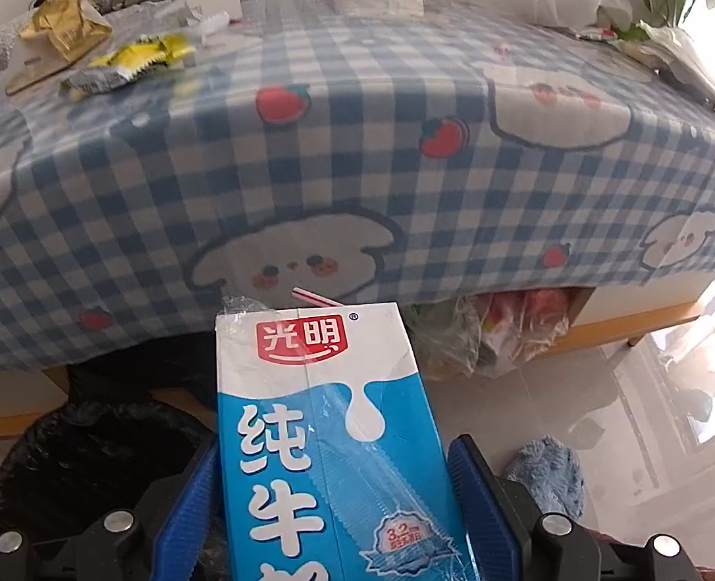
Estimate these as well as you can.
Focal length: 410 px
Depth estimate for pixel <163, 380>, please. I need it in cm.
36.5 centimeters
Checking: how far is pixel <163, 380> from pixel <323, 179> in cm?
28.3 centimeters
Verify: pixel <476, 507> has smaller depth from the camera than pixel <413, 448>. Return a boolean.
True
Give the depth of pixel <323, 179> relative to the camera. I need it in cm.
19.6 centimeters
Tell me the distance from the viewpoint to pixel <199, 161>. I need it in cm.
17.1 centimeters
From the camera, how far is pixel <434, 344> in cm?
35.3 centimeters
